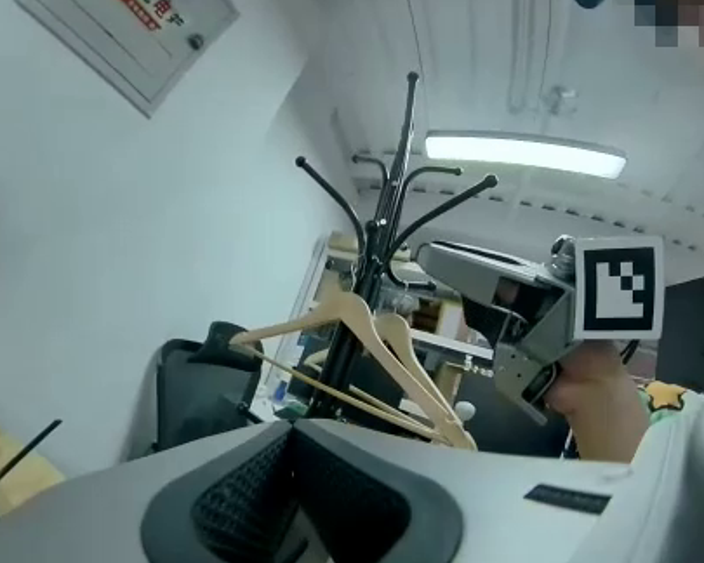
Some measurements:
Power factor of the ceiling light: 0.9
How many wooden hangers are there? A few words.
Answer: Two wooden hangers
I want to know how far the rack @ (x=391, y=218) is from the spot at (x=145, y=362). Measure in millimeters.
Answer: 834
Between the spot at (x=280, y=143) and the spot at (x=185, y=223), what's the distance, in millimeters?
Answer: 851
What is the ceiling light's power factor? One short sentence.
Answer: The ceiling light's power factor is 0.9.
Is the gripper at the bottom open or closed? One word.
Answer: Closed
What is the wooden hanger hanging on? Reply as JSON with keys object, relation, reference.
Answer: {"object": "wooden hanger", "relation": "on", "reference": "black coat rack"}
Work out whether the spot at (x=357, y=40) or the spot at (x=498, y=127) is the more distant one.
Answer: spot at (x=498, y=127)
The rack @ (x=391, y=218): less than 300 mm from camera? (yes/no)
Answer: No
